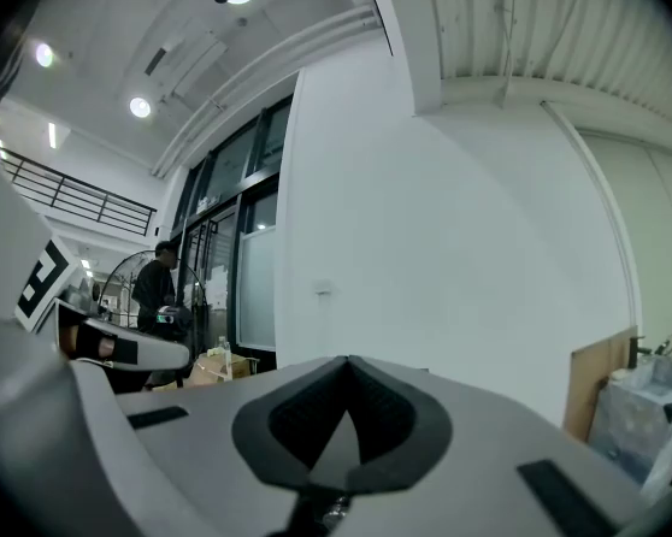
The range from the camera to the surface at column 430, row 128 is 94.5 cm.
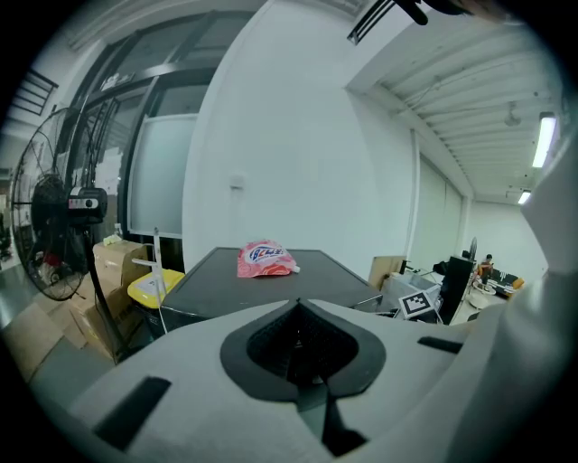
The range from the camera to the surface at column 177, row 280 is 73.9 cm.
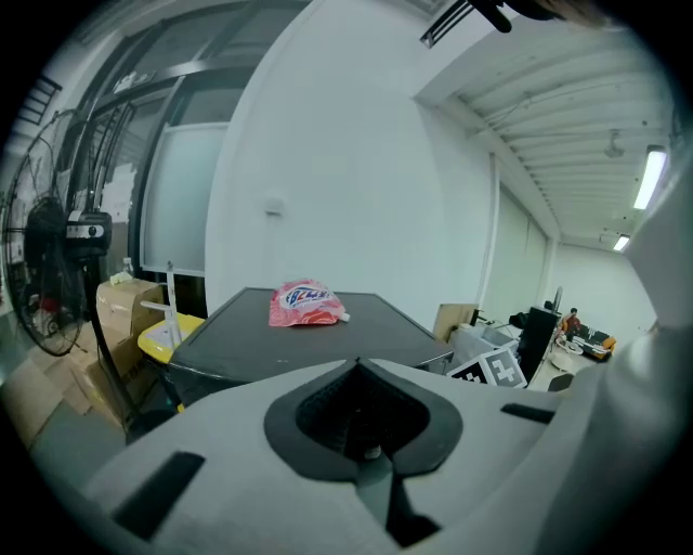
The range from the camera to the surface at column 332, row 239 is 93.7 cm.
